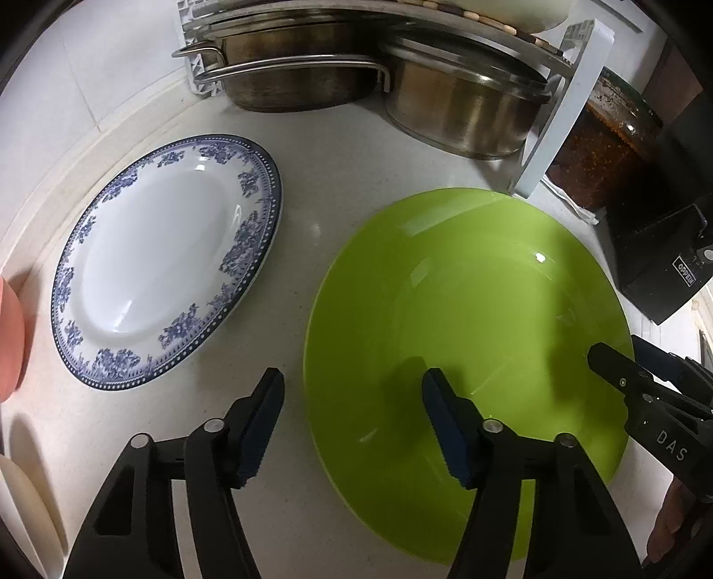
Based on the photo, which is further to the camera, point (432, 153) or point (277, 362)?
point (432, 153)

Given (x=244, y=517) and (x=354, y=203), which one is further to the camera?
(x=354, y=203)

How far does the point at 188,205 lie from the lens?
16.0cm

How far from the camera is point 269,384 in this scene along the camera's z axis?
3.84 inches

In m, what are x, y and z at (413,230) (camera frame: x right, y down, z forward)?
(0.032, -0.038, 0.139)

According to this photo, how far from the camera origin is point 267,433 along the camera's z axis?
0.292ft

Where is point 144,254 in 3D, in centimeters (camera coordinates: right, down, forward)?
(-14.1, -3.2, 14.4)

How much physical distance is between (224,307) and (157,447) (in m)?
0.073

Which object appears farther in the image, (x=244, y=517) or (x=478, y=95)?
(x=478, y=95)

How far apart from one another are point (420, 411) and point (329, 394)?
44 mm

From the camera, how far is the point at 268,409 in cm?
9.2

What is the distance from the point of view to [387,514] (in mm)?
84

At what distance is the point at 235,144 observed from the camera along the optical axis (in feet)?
0.567

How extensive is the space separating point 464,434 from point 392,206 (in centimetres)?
11.4

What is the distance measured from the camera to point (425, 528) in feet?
0.269

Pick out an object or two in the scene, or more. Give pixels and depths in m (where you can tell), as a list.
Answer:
- large lime-green plate (468,312): 0.135 m
- white rack (562,112)
- pink dish (11,339)

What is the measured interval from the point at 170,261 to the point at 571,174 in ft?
1.064

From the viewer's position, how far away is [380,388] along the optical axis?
11.3 centimetres
